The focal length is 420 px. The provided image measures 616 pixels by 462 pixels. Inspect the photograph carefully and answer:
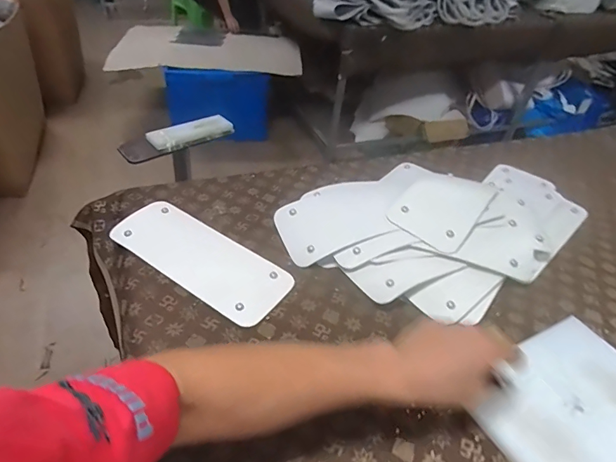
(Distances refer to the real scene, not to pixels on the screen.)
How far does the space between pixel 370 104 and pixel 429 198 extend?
1.72 metres

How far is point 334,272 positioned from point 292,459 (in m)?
0.28

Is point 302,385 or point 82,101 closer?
point 302,385

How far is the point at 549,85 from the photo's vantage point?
2413 millimetres

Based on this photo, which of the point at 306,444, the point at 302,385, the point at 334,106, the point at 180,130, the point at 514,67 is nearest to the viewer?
the point at 302,385

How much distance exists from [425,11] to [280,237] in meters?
1.51

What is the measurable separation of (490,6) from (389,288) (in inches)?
68.35

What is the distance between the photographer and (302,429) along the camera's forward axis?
460mm

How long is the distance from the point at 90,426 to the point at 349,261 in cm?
45.3

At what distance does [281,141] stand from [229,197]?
58.76 inches

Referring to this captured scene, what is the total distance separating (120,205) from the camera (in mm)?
720

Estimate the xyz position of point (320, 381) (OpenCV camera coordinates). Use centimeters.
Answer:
(1.0, 13.4, 37.6)

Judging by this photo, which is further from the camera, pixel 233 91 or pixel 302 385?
pixel 233 91

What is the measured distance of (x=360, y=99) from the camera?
2297 millimetres

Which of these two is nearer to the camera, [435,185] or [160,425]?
[160,425]

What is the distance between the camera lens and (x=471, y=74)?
221.5cm

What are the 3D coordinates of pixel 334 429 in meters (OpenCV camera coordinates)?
(0.028, 0.219, 0.467)

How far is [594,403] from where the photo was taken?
0.51 m

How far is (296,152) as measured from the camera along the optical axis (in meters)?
2.19

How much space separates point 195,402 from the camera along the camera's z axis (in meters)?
0.34

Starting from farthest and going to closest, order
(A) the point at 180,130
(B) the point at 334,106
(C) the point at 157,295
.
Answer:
(B) the point at 334,106, (A) the point at 180,130, (C) the point at 157,295

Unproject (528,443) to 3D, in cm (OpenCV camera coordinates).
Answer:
(23.9, 23.2, 47.8)

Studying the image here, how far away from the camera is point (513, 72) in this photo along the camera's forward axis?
7.540 feet
